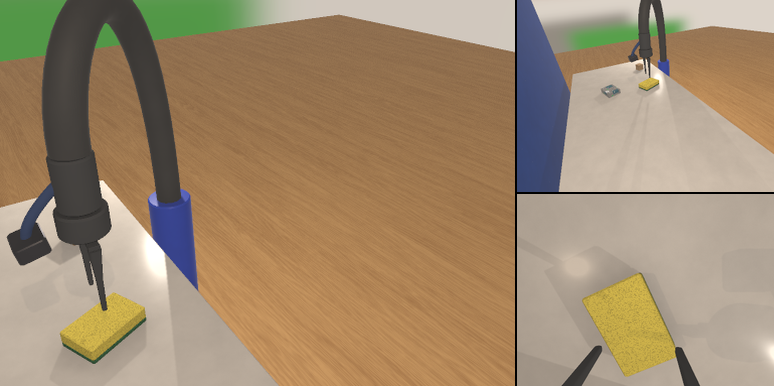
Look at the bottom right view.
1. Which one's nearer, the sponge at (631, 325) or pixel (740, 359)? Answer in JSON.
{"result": "sponge at (631, 325)"}
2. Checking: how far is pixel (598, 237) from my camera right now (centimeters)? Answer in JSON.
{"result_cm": 15.5}
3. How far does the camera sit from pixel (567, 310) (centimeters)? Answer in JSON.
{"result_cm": 17.0}
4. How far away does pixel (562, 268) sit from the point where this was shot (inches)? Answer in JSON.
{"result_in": 6.4}
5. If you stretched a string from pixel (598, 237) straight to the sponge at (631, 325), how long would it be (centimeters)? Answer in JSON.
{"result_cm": 10.6}
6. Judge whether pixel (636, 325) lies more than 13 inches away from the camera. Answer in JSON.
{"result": false}
